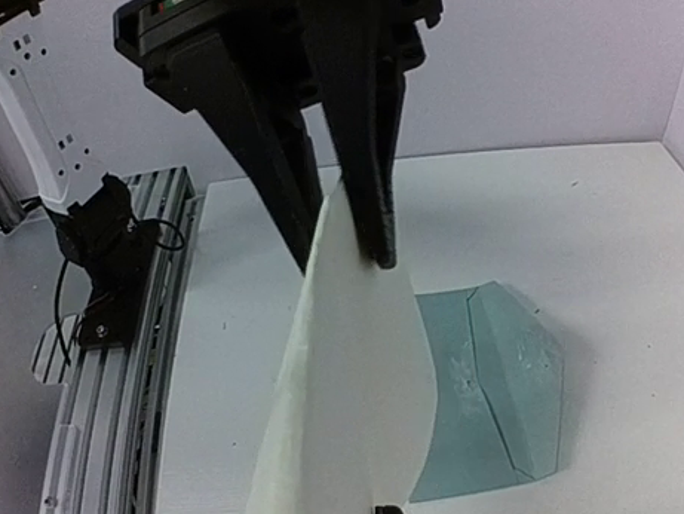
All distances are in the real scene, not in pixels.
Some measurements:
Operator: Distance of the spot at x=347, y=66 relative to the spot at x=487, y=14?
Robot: around 21.1 inches
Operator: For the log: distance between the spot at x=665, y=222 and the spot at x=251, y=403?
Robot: around 21.7 inches
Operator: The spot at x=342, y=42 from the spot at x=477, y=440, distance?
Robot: around 15.0 inches
